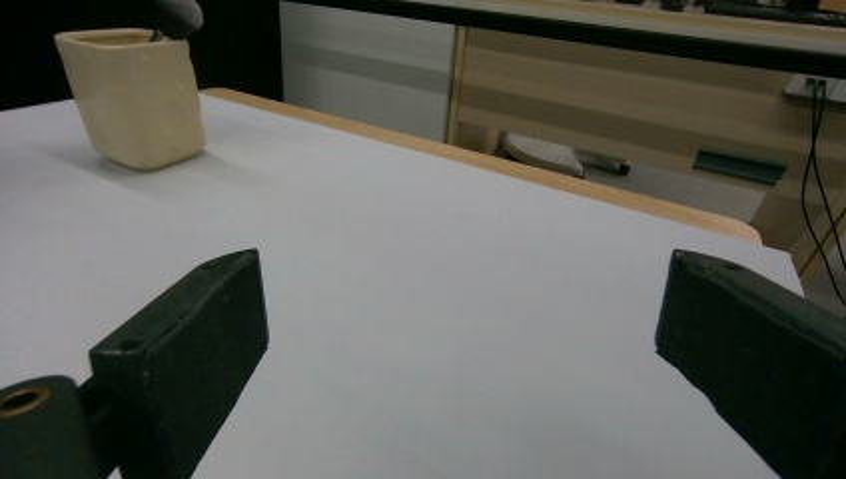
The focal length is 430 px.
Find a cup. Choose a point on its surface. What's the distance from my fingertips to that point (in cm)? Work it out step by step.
Where the fingertips would meet: at (456, 272), depth ≈ 11.2 cm
Cup: at (134, 94), depth ≈ 36.7 cm
Forward = object depth - fingertip depth = 36.7 - 11.2 = 25.5 cm
Right of the fingertips ≈ -25.4 cm
Down from the fingertips ≈ -13.3 cm
Total distance = sqrt(forward^2 + right^2 + down^2) = sqrt(25.5^2 + (-25.4)^2 + (-13.3)^2) = 38.4 cm
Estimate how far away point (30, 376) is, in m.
0.210
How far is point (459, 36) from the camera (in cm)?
148.1
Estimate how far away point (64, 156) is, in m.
0.419
